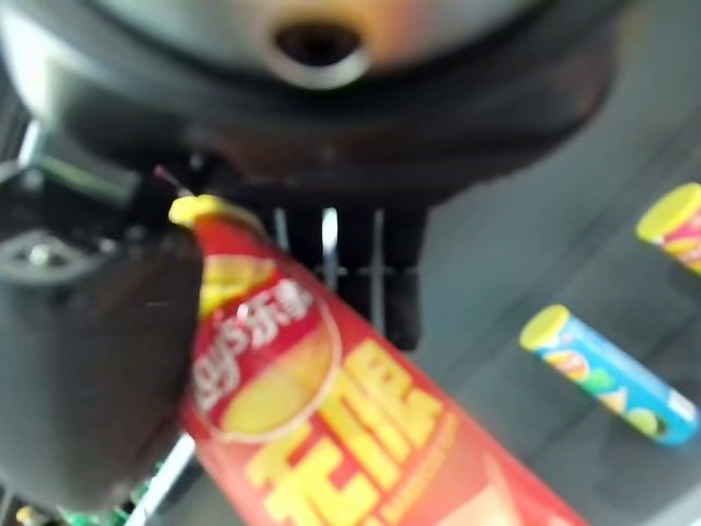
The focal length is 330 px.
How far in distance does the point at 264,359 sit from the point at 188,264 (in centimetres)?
2.8

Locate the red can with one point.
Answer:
(328, 416)

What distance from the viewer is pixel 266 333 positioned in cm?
8.1

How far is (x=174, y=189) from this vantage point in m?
0.064

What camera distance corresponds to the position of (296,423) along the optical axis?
7.6 cm

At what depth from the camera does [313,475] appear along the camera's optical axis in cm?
7.4

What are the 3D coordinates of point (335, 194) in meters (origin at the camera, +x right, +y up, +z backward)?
(-0.003, 0.017, -0.070)

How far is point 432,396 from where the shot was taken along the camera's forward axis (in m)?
0.087

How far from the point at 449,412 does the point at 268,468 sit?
0.151ft

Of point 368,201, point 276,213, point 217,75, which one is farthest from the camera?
point 276,213

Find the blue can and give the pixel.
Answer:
(609, 372)

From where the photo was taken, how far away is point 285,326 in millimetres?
82

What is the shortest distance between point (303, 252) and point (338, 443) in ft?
0.197

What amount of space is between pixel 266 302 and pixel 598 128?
577 mm

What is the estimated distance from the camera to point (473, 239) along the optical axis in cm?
53.8

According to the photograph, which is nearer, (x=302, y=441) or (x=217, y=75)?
(x=217, y=75)

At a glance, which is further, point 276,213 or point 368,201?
point 276,213

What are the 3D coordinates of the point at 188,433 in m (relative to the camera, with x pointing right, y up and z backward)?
(-0.038, -0.038, -0.078)

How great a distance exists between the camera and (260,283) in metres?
0.084
